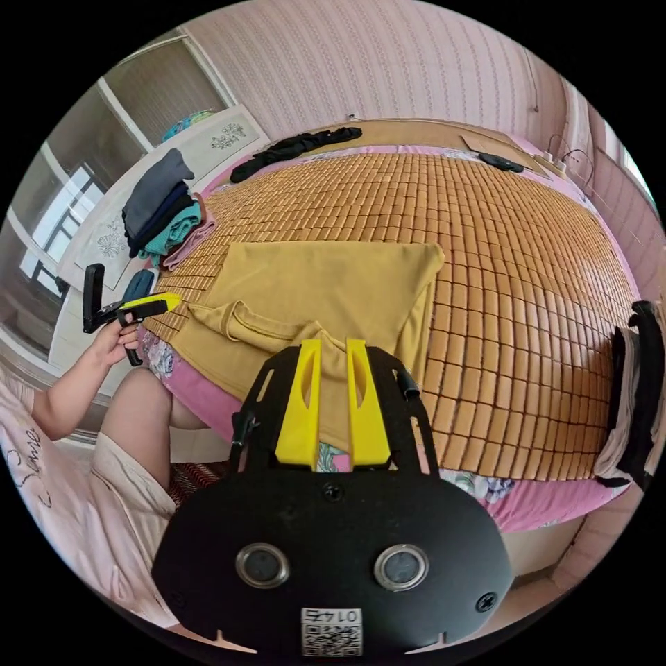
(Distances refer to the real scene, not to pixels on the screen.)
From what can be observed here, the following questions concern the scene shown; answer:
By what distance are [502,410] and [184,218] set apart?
73.6cm

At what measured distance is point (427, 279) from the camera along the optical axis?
0.22 m

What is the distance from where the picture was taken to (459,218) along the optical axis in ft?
0.83

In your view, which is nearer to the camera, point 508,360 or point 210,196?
point 508,360

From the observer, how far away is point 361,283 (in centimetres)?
24.3

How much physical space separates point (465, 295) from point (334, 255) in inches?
7.48

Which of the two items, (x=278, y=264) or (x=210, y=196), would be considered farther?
(x=210, y=196)

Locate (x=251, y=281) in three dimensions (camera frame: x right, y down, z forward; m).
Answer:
(-0.145, -0.101, 0.311)

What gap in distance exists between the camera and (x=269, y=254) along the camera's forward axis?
32.7cm

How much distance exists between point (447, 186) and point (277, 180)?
1.726ft

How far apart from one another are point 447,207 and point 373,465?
401mm

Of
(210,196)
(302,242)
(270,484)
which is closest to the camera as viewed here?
(270,484)

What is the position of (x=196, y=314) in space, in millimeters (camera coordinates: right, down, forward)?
(-261, -47, 312)

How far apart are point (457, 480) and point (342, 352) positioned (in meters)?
0.19

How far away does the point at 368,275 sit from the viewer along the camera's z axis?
24.5 centimetres

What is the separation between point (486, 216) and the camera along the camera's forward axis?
0.790 feet

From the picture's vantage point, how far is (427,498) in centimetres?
4.0

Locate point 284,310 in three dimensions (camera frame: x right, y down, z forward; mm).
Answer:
(-70, -41, 264)

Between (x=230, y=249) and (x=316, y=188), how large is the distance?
258mm

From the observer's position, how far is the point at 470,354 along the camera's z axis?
178mm

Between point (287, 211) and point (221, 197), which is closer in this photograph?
point (287, 211)

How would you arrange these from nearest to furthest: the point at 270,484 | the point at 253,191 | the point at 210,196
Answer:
the point at 270,484, the point at 253,191, the point at 210,196

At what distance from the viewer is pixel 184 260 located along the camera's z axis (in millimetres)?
461
